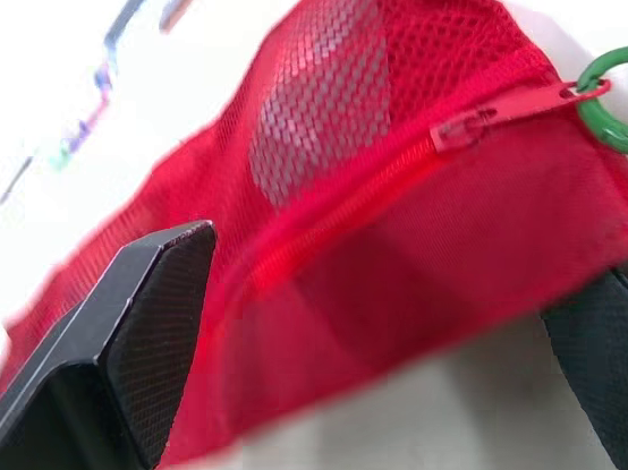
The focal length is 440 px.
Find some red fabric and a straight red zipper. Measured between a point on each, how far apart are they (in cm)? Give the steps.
Red fabric: pixel (339, 232), depth ≈ 9.9 cm
Straight red zipper: pixel (434, 148), depth ≈ 8.8 cm
Offset across the image ≈ 2.5 cm
Depth offset = 9.9 − 8.8 = 1.1 cm
Total distance = √(offset across the image² + depth offset²) = √(2.5² + 1.1²) = 2.7 cm
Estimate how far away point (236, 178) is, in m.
0.137
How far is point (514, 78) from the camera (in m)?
0.088
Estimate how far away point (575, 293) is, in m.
0.073
